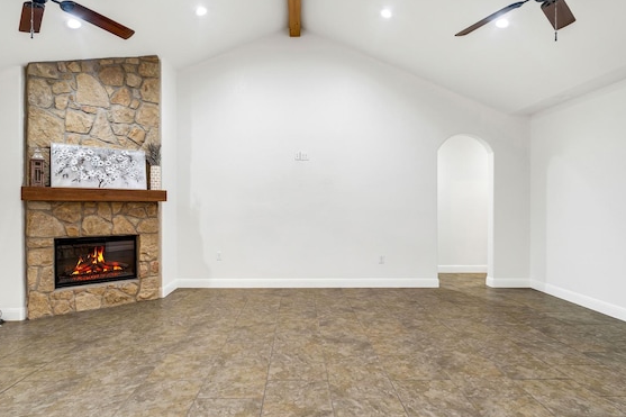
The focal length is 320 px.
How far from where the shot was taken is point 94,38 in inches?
137

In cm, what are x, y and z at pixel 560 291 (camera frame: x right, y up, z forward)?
(328, -111, 430)

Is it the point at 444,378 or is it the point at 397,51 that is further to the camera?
the point at 397,51

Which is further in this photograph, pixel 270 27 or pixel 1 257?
pixel 270 27

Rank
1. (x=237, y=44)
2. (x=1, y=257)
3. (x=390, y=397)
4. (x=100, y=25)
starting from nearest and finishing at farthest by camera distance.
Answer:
(x=390, y=397), (x=100, y=25), (x=1, y=257), (x=237, y=44)

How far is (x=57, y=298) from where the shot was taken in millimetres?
3547

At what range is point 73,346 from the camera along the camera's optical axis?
8.91 feet

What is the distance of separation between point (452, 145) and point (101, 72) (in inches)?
219

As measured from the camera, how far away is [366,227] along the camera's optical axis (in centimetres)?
482

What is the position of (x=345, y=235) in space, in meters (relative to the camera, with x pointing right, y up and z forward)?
(0.49, -0.41, 4.81)

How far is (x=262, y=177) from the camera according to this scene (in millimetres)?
4785

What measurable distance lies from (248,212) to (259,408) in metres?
3.16

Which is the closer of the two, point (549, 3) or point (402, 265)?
point (549, 3)

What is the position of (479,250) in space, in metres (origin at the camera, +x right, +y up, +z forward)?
(3.08, -0.78, 5.99)

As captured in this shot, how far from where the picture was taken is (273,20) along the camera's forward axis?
4539 millimetres

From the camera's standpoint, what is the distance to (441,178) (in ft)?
19.8

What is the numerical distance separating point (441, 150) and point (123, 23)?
5.18 meters

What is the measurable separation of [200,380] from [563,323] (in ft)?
11.8

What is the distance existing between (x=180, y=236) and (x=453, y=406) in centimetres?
403

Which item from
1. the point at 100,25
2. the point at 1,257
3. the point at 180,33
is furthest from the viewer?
the point at 180,33

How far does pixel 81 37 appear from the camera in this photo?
3394mm

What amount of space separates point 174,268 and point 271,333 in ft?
7.45

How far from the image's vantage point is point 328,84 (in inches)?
192
